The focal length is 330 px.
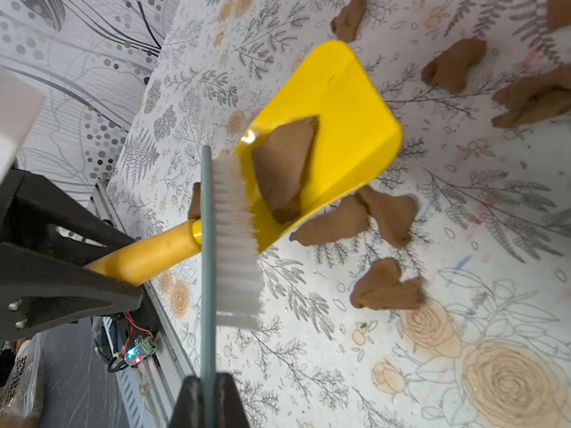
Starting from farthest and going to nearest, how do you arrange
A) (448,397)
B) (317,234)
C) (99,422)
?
(99,422) → (317,234) → (448,397)

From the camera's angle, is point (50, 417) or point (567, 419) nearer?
point (567, 419)

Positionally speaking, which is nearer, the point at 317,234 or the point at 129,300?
the point at 129,300

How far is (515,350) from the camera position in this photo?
19.4cm

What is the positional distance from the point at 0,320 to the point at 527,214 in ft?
0.91

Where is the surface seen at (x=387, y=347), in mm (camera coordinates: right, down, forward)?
(60, 77, 229)

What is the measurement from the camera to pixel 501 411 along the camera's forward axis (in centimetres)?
19.2

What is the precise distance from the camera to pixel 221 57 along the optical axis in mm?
424

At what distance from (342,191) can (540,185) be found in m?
0.12

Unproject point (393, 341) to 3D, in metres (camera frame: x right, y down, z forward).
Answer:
(0.063, 0.073, 0.228)

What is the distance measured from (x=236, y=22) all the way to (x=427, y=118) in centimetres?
28.7

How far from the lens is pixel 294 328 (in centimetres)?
27.2

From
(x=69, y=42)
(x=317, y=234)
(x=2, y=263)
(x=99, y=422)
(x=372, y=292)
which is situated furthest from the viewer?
(x=69, y=42)

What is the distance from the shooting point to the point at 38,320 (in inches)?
6.31

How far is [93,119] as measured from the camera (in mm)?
597

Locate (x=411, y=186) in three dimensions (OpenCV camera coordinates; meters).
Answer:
(0.078, -0.017, 0.241)

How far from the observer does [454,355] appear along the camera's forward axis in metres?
0.21

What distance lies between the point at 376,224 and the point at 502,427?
0.376ft

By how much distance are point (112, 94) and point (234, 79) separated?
358mm

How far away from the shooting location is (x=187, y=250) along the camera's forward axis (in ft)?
0.56

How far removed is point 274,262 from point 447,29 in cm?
19.9

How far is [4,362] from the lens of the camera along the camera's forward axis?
1005mm

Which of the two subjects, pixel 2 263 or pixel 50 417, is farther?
pixel 50 417
